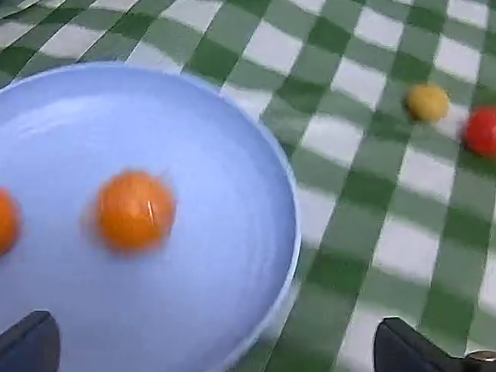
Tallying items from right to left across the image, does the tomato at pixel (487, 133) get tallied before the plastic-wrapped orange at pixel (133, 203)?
yes

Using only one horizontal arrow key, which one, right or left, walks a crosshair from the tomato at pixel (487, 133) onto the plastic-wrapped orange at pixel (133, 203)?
left

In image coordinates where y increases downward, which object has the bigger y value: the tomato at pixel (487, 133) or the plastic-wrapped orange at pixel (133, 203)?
the plastic-wrapped orange

